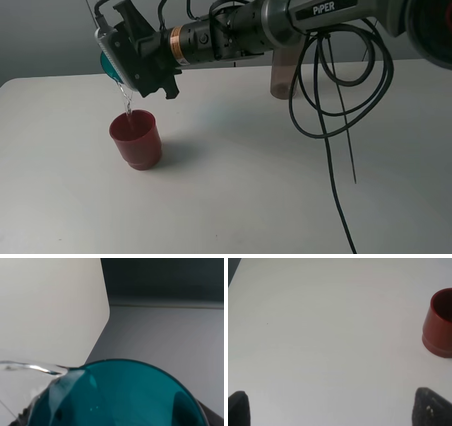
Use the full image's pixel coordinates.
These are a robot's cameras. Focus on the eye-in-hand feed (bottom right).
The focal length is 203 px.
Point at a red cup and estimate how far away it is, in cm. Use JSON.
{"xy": [439, 324], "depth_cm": 33.2}
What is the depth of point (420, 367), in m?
0.37
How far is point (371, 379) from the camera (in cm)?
36.7
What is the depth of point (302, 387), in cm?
36.9
